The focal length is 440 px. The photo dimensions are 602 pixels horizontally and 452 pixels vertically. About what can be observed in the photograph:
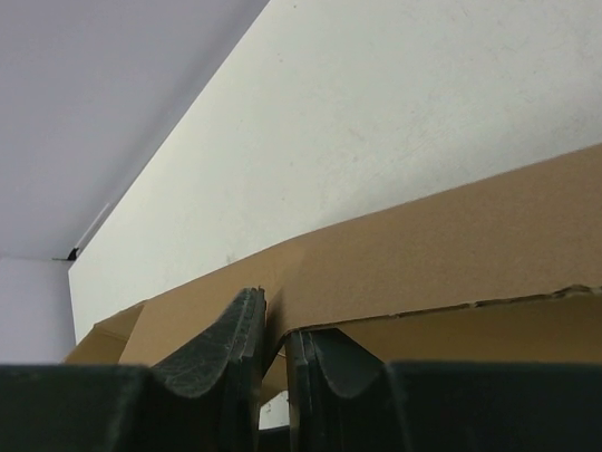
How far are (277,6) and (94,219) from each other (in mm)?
563

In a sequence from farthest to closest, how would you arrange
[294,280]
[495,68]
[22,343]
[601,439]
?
[22,343] → [495,68] → [294,280] → [601,439]

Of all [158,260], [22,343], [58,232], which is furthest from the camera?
[58,232]

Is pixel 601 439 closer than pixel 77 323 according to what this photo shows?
Yes

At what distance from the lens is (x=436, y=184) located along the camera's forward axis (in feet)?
1.172

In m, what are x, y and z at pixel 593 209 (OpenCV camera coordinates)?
(0.058, -0.003, 0.090)

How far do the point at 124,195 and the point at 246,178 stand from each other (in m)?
0.403

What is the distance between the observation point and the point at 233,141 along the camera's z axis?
555mm

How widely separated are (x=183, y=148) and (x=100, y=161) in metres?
0.192

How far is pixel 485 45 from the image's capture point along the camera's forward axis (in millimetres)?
345

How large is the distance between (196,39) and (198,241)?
0.276 m

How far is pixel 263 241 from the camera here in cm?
49.0

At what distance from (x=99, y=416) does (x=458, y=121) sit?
0.364 meters

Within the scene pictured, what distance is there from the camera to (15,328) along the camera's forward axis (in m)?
0.793

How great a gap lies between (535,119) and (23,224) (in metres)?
0.846

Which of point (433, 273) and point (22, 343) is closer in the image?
point (433, 273)

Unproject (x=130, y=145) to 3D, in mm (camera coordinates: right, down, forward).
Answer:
(-286, -135, 724)

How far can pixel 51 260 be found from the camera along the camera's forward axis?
36.08 inches

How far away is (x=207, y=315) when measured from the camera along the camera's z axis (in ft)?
0.566

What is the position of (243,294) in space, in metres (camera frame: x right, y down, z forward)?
(-0.018, 0.021, 0.135)

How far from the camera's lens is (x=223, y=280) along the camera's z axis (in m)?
0.179

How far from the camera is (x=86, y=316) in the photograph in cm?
80.2

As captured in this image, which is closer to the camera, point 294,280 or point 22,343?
point 294,280
